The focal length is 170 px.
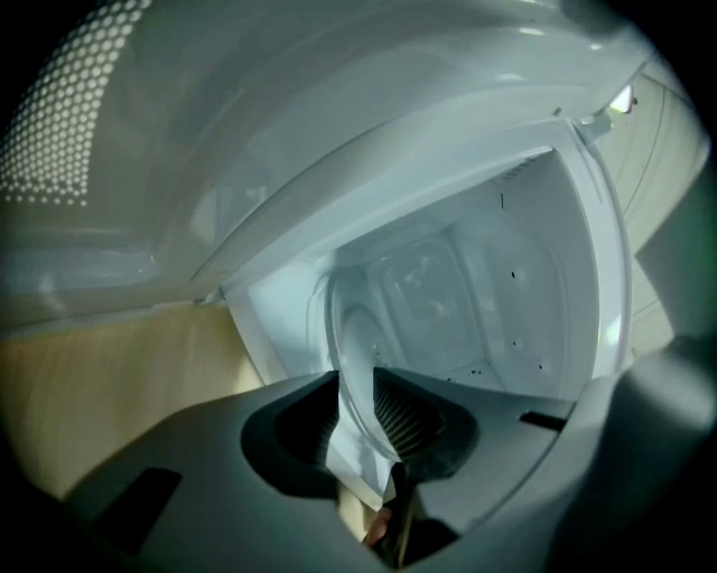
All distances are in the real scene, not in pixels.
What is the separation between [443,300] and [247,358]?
311mm

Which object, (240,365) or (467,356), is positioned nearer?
(240,365)

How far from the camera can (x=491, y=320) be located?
0.233 m

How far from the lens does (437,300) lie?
301mm

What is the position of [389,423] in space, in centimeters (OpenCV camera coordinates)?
(2.0, 8.3, 8.5)

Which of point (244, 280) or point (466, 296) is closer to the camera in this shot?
point (244, 280)

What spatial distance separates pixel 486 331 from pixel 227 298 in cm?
36.1

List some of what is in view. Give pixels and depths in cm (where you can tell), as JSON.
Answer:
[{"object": "white back wall", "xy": [472, 292], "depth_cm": 26.5}, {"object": "clear round glass turntable plate", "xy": [347, 343]}]

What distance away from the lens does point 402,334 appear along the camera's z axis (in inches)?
12.92

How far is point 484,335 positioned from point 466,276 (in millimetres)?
115

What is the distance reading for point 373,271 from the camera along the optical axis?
321mm

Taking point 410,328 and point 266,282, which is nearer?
point 266,282

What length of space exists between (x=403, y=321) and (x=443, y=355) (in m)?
0.110

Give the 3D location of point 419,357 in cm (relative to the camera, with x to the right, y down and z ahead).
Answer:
(13.0, 14.8, 32.3)

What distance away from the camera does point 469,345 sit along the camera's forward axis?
0.952 feet

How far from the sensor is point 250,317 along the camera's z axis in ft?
0.304

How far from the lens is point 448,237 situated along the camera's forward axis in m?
0.272

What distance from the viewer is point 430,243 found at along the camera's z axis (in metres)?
0.287
